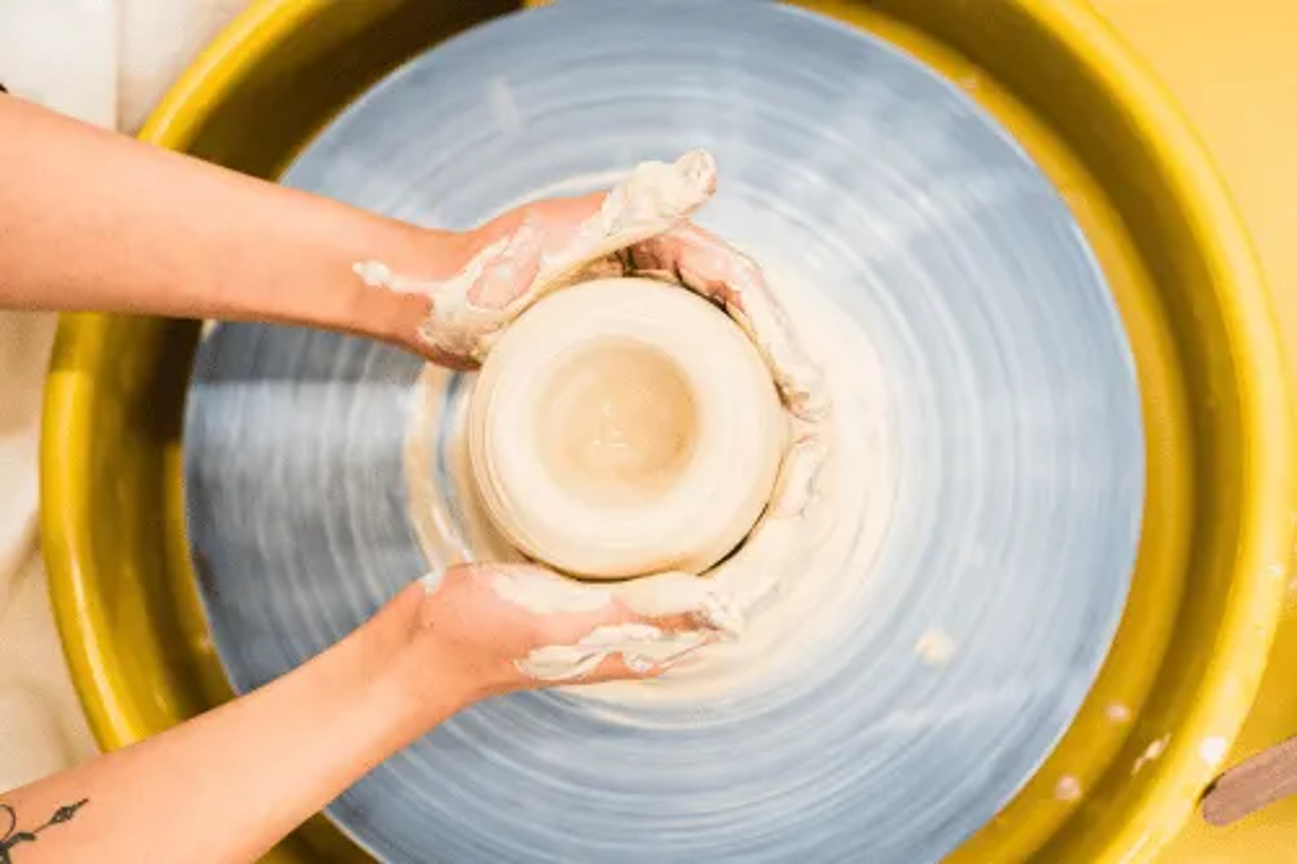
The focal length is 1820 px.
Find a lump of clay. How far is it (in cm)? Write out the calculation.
Location: (626, 432)
Endpoints: (470, 426), (787, 437)
Size in the image = √((787 − 470)² + (437 − 426)²) = 317 px
Actual size ≈ 11.5 cm
Depth = focal length × actual size / size in the image = 1820 × 11.5 / 317 = 66.0 cm
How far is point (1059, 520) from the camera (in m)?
0.739
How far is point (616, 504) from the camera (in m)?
0.655
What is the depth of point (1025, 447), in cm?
74.1
